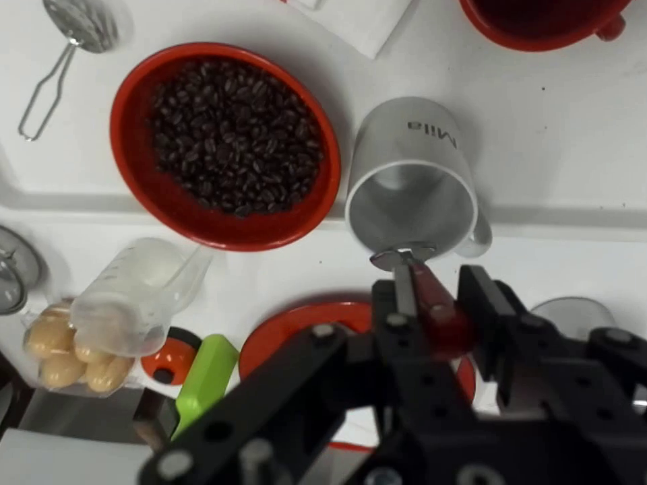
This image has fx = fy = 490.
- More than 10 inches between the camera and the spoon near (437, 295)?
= No
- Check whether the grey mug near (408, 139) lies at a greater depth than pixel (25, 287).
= No
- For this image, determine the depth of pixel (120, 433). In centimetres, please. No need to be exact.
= 134
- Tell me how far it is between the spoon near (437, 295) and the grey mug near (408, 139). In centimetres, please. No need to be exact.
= 16
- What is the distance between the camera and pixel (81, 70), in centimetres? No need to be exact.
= 38
